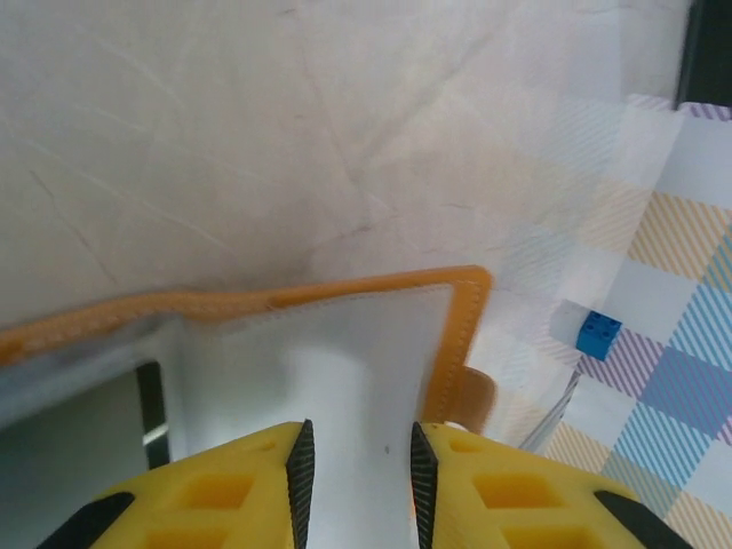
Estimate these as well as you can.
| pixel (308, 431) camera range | 8.6 cm |
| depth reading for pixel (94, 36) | 6.2 cm |
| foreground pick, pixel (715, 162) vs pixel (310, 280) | pixel (310, 280) |
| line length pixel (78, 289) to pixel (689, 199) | 62.6 cm |
